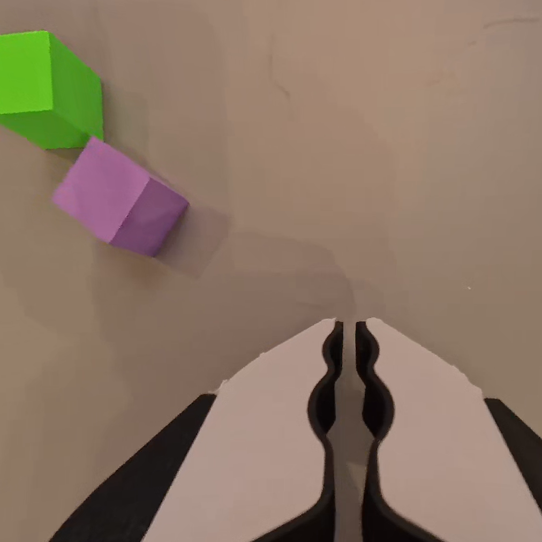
- Does the green cube near (37, 87) lie beyond 400 mm of the camera?
= No
- depth from camera for the point at (70, 33)
[mm] Leave out the unit.
= 203
- hey which is further back, the point at (238, 180) or the point at (424, 416)
= point at (238, 180)
